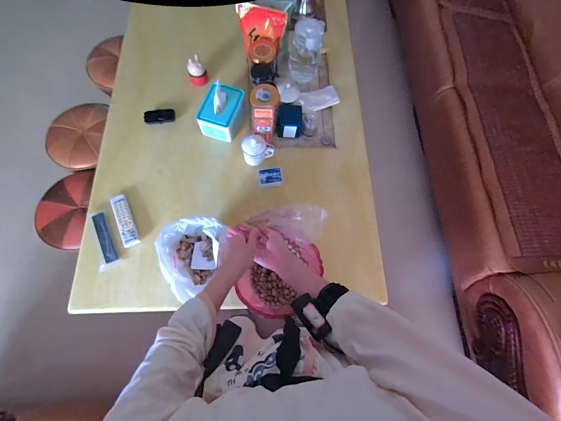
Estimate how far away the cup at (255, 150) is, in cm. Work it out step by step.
Edge pixels: (246, 163), (272, 145)
Real size across the view ~ 11.2 cm
Size in pixels = sqrt((272 - 246)**2 + (163 - 145)**2) = 32 px
Focal length ~ 270 px
Depth = focal length * real size / size in pixels = 270 * 11.2 / 32 = 94.5 cm
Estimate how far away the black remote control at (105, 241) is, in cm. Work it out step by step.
Edge pixels: (98, 212), (112, 263)
Real size across the view ~ 17.1 cm
Size in pixels = sqrt((112 - 98)**2 + (263 - 212)**2) = 53 px
Depth = focal length * real size / size in pixels = 270 * 17.1 / 53 = 87.1 cm
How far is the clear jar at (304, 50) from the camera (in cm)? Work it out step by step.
Edge pixels: (311, 17), (299, 83)
Real size across the view ~ 26.3 cm
Size in pixels = sqrt((311 - 299)**2 + (83 - 17)**2) = 67 px
Depth = focal length * real size / size in pixels = 270 * 26.3 / 67 = 106.0 cm
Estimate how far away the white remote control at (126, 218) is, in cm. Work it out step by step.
Edge pixels: (117, 195), (132, 246)
Real size across the view ~ 17.8 cm
Size in pixels = sqrt((132 - 117)**2 + (246 - 195)**2) = 53 px
Depth = focal length * real size / size in pixels = 270 * 17.8 / 53 = 90.7 cm
